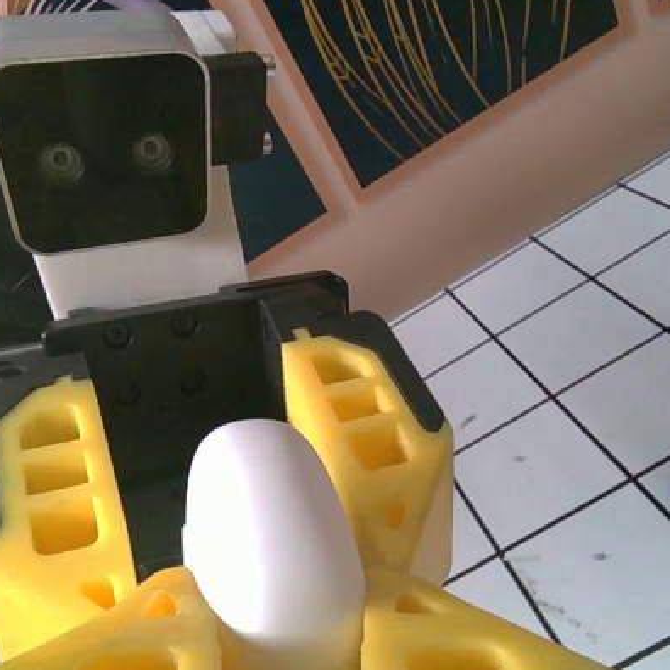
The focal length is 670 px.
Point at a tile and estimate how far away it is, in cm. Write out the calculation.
Location: (618, 580)
Endpoints: (585, 509), (658, 641)
Size in pixels = sqrt((658 - 585)**2 + (641 - 509)**2) = 151 px
True size ~ 9.3 cm
Distance from the camera = focal length * true size / size in pixels = 670 * 9.3 / 151 = 41.3 cm
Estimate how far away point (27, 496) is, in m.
0.114
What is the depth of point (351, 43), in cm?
63.8
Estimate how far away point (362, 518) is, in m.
0.112
